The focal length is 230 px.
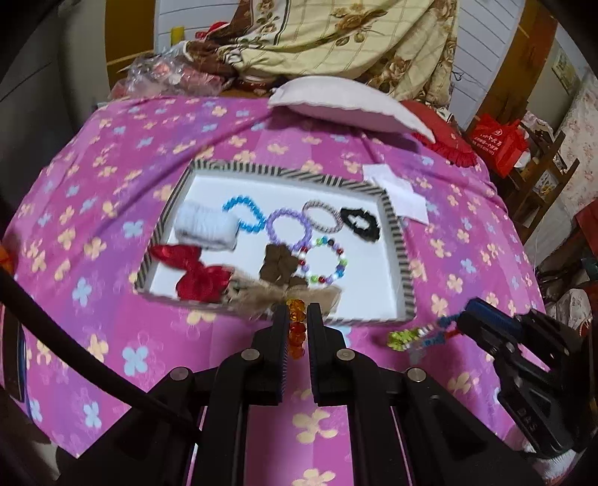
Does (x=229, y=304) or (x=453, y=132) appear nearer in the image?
(x=229, y=304)

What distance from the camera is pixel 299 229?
33.0 centimetres

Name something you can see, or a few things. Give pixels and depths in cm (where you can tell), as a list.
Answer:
- white pillow (347, 108): 42.7 cm
- orange bead bracelet (296, 329)

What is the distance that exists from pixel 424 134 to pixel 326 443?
2.129 ft

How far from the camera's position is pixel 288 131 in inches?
19.00

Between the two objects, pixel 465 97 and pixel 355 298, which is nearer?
pixel 355 298

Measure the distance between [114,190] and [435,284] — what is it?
1.929 ft

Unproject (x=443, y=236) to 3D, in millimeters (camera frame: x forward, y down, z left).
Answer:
(395, -29, -287)

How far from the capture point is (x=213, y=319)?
9.52 inches

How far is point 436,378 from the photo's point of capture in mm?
241

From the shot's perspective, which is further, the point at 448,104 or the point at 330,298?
the point at 448,104

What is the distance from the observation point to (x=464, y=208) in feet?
1.57

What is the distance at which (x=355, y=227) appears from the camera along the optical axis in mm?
344

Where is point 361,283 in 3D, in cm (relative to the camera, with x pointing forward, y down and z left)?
(30.2, 4.4, -8.5)

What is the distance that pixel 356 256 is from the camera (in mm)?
324

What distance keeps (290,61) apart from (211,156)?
0.57 meters

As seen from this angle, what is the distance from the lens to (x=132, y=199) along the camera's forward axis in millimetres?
294

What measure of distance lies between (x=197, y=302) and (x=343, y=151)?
1.419 ft
